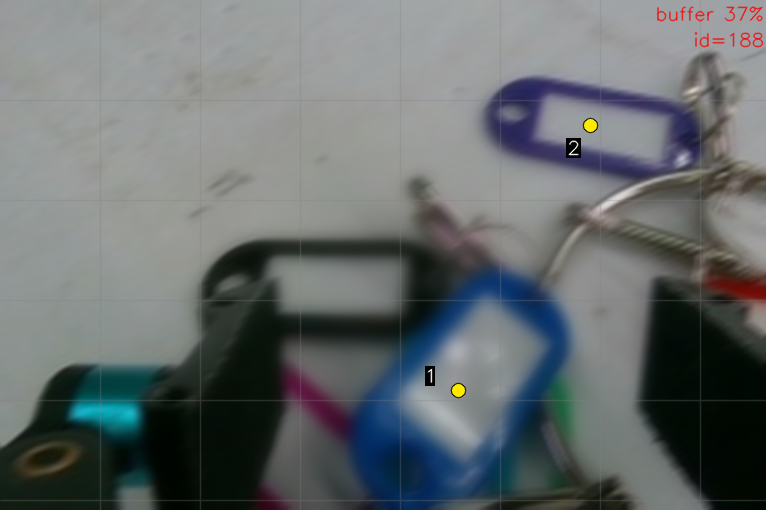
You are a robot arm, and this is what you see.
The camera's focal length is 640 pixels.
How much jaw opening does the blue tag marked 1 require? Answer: 0.020 m.
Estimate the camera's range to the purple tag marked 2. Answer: 0.144 m.
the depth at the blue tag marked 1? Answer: 0.100 m.
